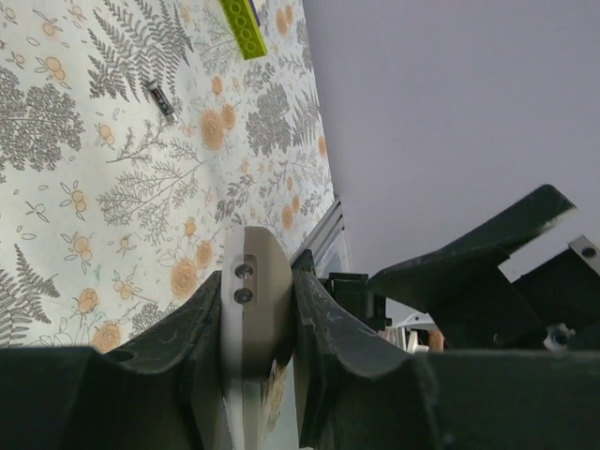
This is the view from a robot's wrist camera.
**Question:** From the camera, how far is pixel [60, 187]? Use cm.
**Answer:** 28.0 cm

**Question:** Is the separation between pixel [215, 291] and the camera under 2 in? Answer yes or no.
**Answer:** no

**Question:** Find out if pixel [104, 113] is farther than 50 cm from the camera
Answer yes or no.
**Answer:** no

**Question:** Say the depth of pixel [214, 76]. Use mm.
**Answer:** 462 mm

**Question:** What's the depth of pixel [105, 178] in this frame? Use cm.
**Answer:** 31.8 cm

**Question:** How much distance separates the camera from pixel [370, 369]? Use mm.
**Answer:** 65 mm

